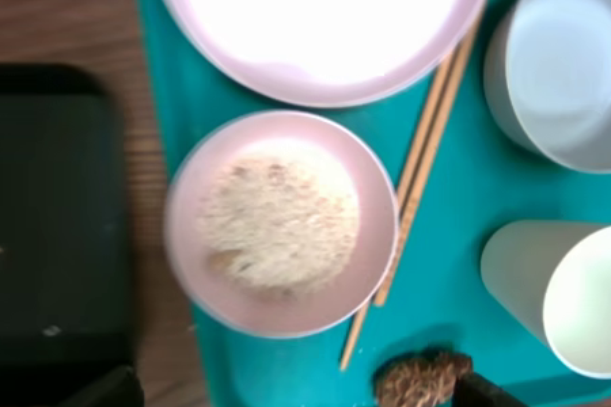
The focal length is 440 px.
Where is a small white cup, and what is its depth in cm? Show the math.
Pixel: (591, 281)
Endpoints: (584, 374), (589, 224)
Apparent size = sqrt((589 - 584)^2 + (374 - 224)^2) = 150 px
Actual size ≈ 7.6 cm
Distance from the camera = focal length * actual size / apparent size = 440 * 7.6 / 150 = 22.3 cm
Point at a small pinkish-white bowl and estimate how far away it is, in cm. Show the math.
Pixel: (295, 316)
Endpoints: (166, 224), (397, 224)
Apparent size = 397 - 166 = 231 px
Actual size ≈ 13.0 cm
Distance from the camera = focal length * actual size / apparent size = 440 * 13.0 / 231 = 24.8 cm
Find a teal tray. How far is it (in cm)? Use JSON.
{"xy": [292, 404], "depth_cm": 30.3}
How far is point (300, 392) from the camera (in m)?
0.30
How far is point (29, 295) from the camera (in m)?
0.28
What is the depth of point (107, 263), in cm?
27.7
